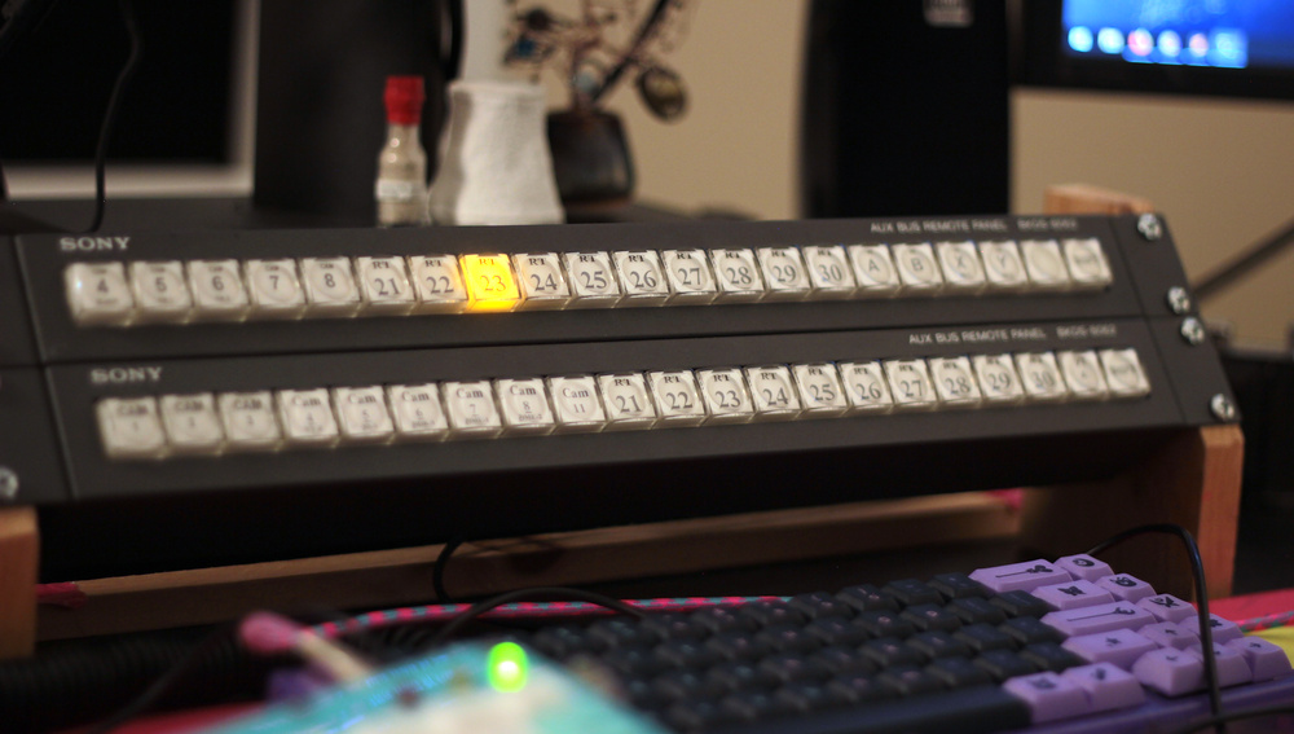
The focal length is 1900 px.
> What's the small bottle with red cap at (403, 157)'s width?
Somewhere near 2.2 cm.
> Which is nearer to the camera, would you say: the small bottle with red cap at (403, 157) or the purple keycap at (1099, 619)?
The closer one is the purple keycap.
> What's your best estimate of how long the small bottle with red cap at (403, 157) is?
6.7 cm, roughly.
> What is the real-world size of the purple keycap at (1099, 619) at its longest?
3.9 cm end to end.
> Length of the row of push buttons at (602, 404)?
close to 38.1 cm
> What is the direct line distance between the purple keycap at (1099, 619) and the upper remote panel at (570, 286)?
Just about 22.8 cm.
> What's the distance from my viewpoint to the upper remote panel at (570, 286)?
Close to 71.2 cm.
